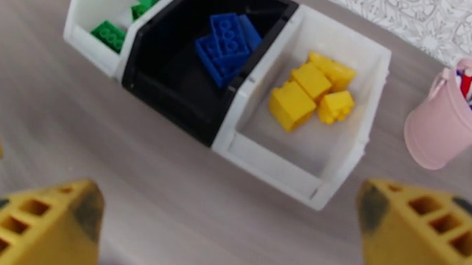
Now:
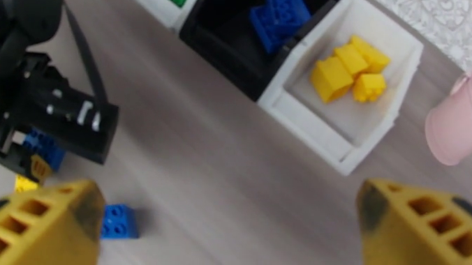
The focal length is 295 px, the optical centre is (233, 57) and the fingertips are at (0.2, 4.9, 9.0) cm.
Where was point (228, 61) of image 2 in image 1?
[174, 108]
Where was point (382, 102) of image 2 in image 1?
[352, 121]
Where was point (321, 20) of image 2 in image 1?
[271, 45]
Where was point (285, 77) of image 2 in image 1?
[237, 116]
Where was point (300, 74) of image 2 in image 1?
[256, 105]
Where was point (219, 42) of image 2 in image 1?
[162, 88]
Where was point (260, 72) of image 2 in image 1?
[208, 116]
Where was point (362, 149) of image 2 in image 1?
[334, 181]
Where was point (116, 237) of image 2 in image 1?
out of view
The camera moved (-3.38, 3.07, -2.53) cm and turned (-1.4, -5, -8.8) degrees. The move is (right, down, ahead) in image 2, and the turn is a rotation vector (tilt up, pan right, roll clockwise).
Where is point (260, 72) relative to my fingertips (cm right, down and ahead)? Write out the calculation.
In image 1: (208, 116)
Lens distortion: small
With the camera's turn undone = (208, 116) rotated by (1.4, 5, 8.8) degrees = (226, 106)
Shift in x = 226 - 260 = -34 px
Pixels from centre = 226 - 233 = -7 px
Depth = (focal length * move right - pixels from centre * move ahead) / shift = (295 * (-3.38) - (-7) * (-2.53)) / (-34) = (-997.1 - 17.71) / (-34) = -1014.81 / (-34) = 29.8 cm
Right of the camera = (x - centre x) * depth / focal length = (260 - 233) * 29.8 / 295 = 2.7 cm
Down from the camera = (y - centre y) * depth / focal length = (72 - 57) * 29.8 / 295 = 1.5 cm
Offset = (right, down, depth) - fingertips = (2.7, 1.5, 29.8) - (0.2, 4.9, 9.0) = (2.5, -3.4, 20.8) cm
Between the fingers? no
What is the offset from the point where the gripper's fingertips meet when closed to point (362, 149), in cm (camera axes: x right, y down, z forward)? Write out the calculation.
In image 1: (334, 181)
Lens distortion: too large to triangulate
Estimated depth: about 24.7 cm
Right of the camera: about 12.3 cm
Down from the camera: about 8.8 cm
Offset = (right, down, depth) - fingertips = (12.3, 8.8, 24.7) - (0.2, 4.9, 9.0) = (12.1, 3.9, 15.7) cm
Between the fingers? no
